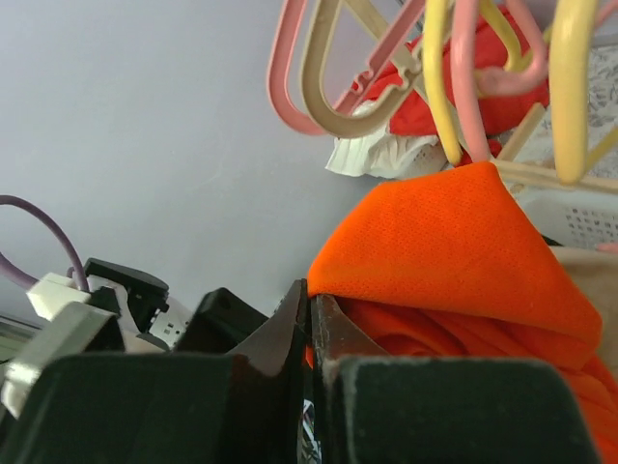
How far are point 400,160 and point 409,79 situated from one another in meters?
0.45

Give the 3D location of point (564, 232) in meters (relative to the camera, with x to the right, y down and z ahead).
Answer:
(0.313, -0.005, 0.465)

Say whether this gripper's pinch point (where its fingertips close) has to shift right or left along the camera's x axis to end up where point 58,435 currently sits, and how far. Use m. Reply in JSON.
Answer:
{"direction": "left", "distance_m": 0.020}

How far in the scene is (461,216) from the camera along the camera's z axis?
0.14 m

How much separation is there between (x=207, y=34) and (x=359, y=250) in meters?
0.72

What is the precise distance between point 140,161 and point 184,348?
62.4cm

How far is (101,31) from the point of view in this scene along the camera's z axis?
2.140 feet

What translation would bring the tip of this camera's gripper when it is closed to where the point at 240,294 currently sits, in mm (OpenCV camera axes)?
(-173, 123, 773)

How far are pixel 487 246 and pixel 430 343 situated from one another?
0.138 ft

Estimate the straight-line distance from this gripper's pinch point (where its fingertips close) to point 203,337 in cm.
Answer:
11.5

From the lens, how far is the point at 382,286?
13.5 centimetres

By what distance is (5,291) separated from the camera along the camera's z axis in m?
0.71

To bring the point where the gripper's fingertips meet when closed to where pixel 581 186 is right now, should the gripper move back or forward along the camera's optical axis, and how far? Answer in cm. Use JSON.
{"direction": "forward", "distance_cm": 34.4}

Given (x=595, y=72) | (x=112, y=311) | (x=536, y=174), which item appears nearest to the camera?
(x=112, y=311)

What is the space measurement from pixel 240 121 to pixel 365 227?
2.300 ft

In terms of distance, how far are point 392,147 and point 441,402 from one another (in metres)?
0.74

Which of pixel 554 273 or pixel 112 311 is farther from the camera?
pixel 112 311

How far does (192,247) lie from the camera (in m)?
0.84

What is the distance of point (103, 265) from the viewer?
0.50 meters

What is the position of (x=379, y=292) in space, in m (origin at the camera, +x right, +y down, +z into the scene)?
(0.024, 0.020, 0.134)

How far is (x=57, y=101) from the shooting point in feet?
2.18

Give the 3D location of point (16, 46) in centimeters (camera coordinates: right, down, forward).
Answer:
(-49.0, -31.4, 62.1)

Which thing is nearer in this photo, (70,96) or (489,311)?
(489,311)

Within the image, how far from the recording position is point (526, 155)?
0.63 meters

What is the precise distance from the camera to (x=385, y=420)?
1.20 inches

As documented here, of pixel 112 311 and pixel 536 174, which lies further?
pixel 536 174

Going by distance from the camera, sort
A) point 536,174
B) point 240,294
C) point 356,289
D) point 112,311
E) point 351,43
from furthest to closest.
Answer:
1. point 240,294
2. point 351,43
3. point 536,174
4. point 112,311
5. point 356,289
